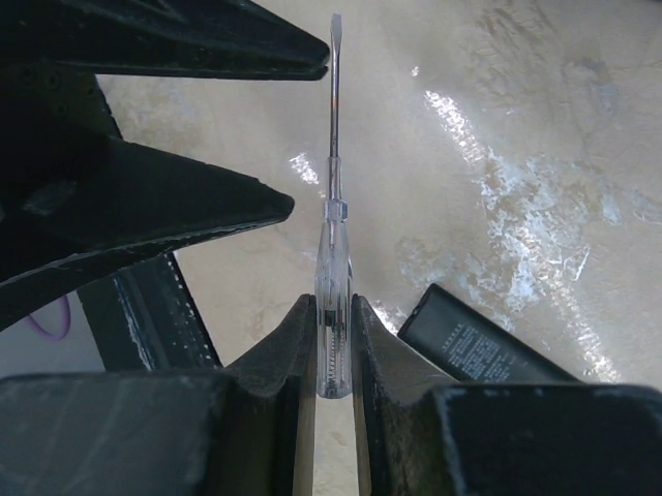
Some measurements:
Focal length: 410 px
Looking through the camera, the point at (366, 102) is about 12.2 inches away.
In this image, the depth of the point at (257, 300) is roughly 13.2 inches.
Measured from the camera, the point at (434, 336) is 10.7 inches away.
From the point at (366, 102) to the point at (257, 300) it is 7.1 inches.
The point at (452, 32) lies at a distance from the point at (628, 251) of about 7.5 inches.
The camera sees the point at (628, 251) at a depth of 9.9 inches.
